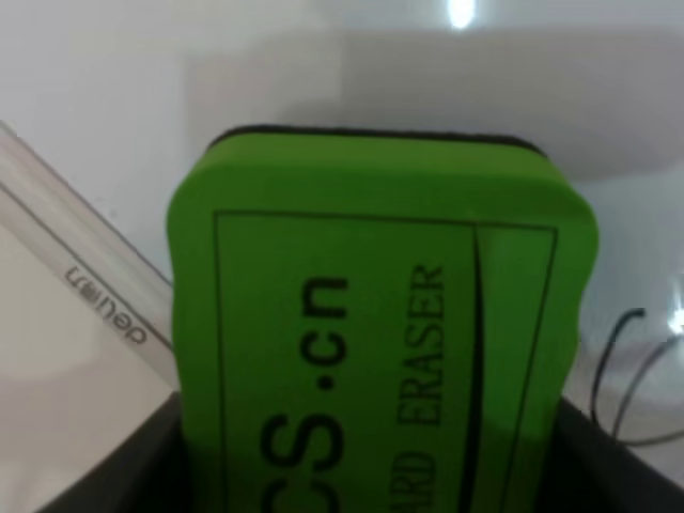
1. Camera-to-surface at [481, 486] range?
By my estimate, the surface at [481, 486] is 9.5 cm from the camera.
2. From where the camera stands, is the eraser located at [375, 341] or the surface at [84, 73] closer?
Of the eraser located at [375, 341] and the surface at [84, 73], the shallower in depth is the eraser located at [375, 341].
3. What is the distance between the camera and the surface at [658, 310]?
The camera is separated from the surface at [658, 310] by 14.1 cm.
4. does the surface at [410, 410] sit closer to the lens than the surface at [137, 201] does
yes
